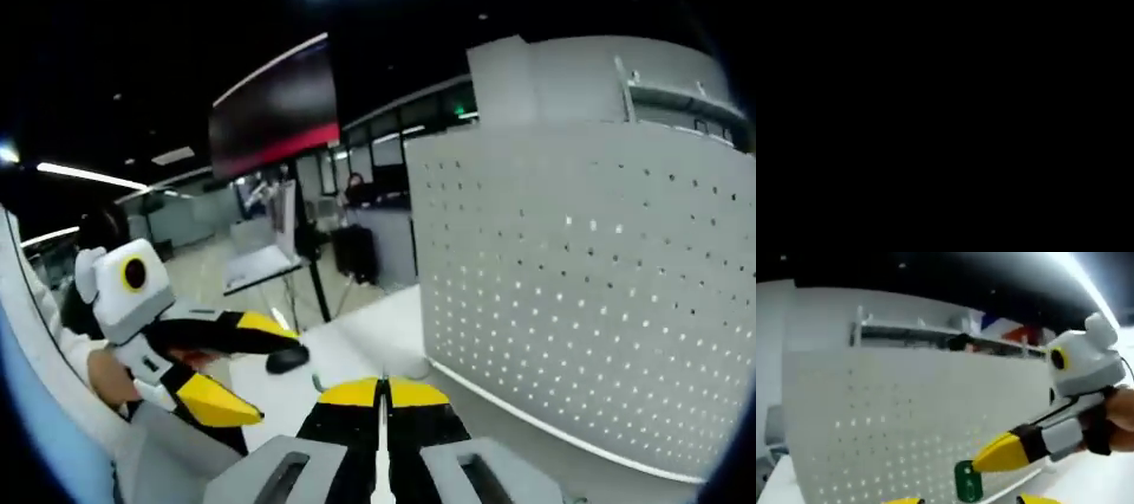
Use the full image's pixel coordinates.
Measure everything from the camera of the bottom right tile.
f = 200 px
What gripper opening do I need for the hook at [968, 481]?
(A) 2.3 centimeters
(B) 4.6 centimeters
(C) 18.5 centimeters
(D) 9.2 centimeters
A
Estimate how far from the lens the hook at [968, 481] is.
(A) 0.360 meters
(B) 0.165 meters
B
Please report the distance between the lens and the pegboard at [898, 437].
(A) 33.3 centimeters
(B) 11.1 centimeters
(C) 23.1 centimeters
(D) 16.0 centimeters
A
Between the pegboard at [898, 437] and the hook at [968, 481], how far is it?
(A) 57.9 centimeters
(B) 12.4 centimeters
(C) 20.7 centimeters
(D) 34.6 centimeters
C
